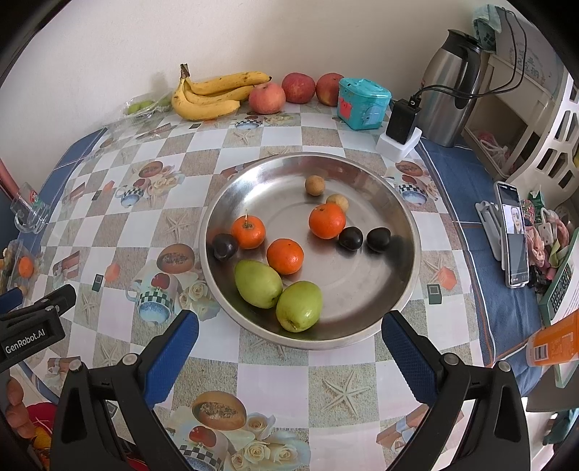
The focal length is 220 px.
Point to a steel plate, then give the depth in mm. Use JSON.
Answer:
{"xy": [380, 307], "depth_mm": 196}

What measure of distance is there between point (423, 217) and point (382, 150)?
0.448 feet

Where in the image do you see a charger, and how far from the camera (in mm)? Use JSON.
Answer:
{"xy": [399, 123], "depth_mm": 271}

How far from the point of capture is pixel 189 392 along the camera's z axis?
0.556 ft

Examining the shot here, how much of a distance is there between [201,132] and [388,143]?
0.334m

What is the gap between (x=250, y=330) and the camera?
6.81 inches

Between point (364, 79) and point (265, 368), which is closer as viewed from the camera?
point (265, 368)

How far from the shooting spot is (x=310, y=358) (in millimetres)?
190

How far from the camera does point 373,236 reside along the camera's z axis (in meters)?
0.232

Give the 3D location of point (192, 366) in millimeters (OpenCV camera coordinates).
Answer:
(-95, 116, 184)

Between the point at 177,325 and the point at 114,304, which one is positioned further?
the point at 114,304

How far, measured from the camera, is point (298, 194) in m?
0.279

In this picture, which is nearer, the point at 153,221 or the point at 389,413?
the point at 389,413

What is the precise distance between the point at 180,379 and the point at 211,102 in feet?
1.603

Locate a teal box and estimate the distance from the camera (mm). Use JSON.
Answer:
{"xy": [363, 103], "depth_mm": 302}

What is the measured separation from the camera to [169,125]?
39.1 centimetres

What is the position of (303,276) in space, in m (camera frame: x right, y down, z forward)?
(0.016, 0.028, 0.230)

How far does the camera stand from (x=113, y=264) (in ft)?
0.772

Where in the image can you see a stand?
(490, 229)

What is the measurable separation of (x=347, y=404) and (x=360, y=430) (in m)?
0.032

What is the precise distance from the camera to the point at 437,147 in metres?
0.353

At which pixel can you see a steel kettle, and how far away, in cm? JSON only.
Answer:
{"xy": [441, 112], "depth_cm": 31.2}
